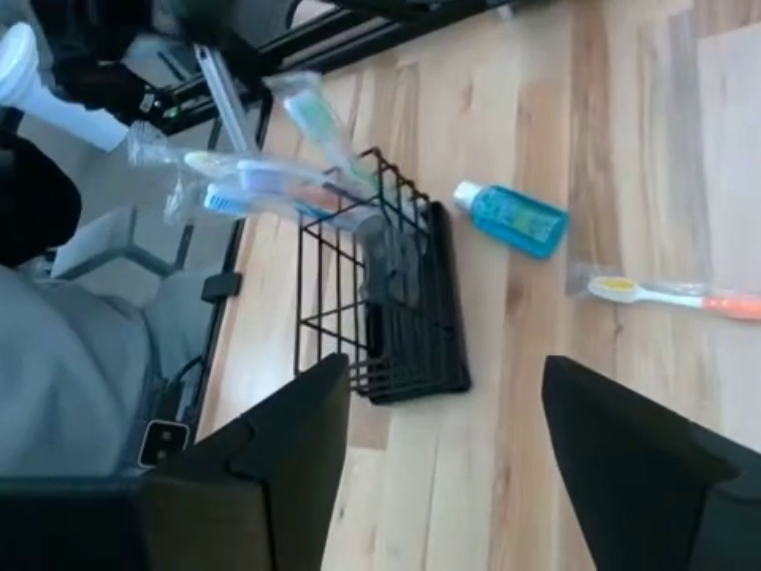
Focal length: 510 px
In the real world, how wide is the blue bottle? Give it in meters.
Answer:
0.036
